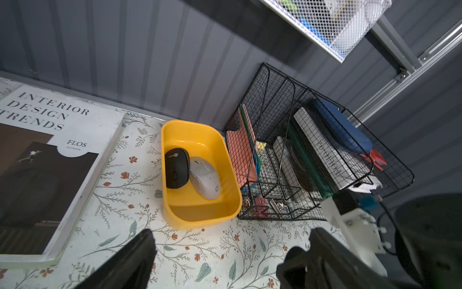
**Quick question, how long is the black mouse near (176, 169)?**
Approximately 87mm.

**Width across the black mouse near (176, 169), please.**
Around 53mm, I'd say.

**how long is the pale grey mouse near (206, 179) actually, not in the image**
Around 106mm long.

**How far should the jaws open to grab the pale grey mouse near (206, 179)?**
Something like 62mm.

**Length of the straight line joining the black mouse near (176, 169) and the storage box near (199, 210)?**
About 99mm, straight-line.

